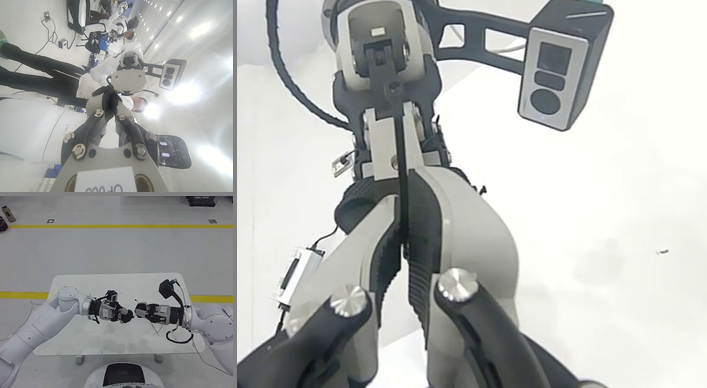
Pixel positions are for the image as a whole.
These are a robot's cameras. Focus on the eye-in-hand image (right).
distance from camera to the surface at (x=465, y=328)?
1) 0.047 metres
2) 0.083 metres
2) 0.083 metres
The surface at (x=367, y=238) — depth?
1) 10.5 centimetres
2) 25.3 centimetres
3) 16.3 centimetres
1) 10.5 centimetres
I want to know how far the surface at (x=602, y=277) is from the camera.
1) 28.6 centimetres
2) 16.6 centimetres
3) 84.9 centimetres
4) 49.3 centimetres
4) 49.3 centimetres
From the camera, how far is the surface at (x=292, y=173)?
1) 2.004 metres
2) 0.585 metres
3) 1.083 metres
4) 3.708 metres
1) 2.004 metres
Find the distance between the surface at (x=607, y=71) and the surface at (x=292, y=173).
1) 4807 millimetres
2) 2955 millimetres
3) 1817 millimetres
3) 1817 millimetres
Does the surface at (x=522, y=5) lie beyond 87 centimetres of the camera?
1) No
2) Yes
2) Yes
